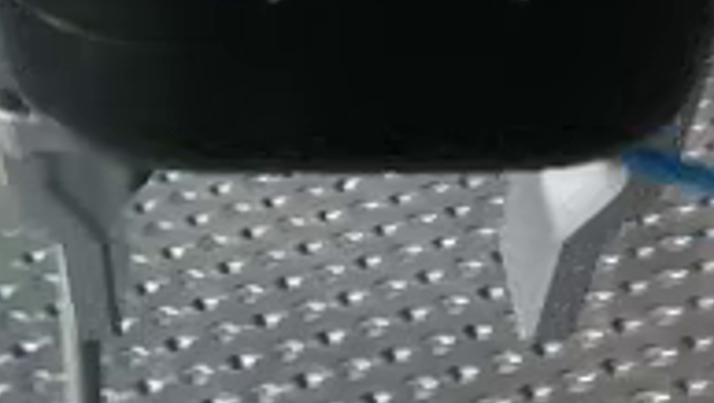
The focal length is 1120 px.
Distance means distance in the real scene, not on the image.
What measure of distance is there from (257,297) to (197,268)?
23mm

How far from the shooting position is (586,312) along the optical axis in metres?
0.353

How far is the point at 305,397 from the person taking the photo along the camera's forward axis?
31.1 cm

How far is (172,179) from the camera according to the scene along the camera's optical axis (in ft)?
1.299

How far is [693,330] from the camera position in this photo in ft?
1.152

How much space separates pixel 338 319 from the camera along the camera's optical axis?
34.0 centimetres

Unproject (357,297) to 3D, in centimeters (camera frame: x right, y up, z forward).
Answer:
(0.0, -3.0, 35.1)

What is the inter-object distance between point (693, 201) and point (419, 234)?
0.101 metres

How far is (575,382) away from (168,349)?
0.387 ft

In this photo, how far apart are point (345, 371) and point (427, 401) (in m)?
0.026

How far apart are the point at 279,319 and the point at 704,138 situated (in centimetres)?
19.7

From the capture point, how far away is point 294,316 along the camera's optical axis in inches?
13.36

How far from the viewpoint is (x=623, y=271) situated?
37.3cm

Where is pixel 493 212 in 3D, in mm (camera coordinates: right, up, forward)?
(47, -4, 393)

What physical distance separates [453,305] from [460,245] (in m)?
0.029

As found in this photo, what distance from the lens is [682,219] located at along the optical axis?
0.400 m

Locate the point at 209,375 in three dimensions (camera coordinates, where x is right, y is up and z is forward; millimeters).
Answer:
(-42, -50, 317)

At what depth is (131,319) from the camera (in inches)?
13.04
